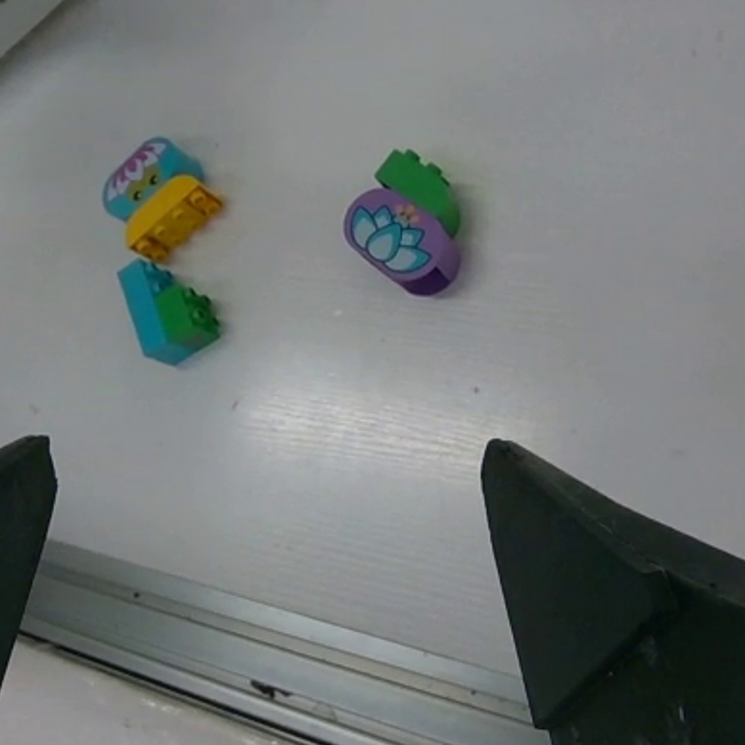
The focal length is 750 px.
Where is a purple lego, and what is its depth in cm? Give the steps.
Position in the image: (399, 236)
Endpoints: (351, 205), (455, 277)
Size in the image = sqrt((455 - 351)^2 + (277 - 205)^2) = 126 px
Actual size ≈ 6.9 cm
Distance = focal length * actual size / size in the image = 750 * 6.9 / 126 = 41.1 cm
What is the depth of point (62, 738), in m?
0.458
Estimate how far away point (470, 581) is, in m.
0.377
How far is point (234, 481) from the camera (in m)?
0.449
